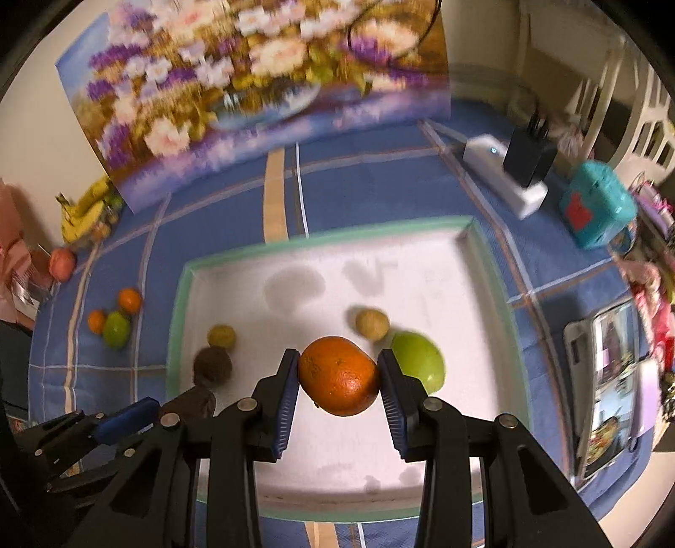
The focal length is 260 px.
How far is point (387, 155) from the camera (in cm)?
29.6
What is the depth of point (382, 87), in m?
0.278
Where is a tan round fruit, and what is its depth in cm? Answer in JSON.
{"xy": [371, 320], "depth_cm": 19.0}
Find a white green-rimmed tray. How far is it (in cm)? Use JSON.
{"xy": [432, 272], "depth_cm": 22.0}
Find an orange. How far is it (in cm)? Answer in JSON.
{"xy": [338, 375], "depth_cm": 9.6}
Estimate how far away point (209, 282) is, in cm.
25.7
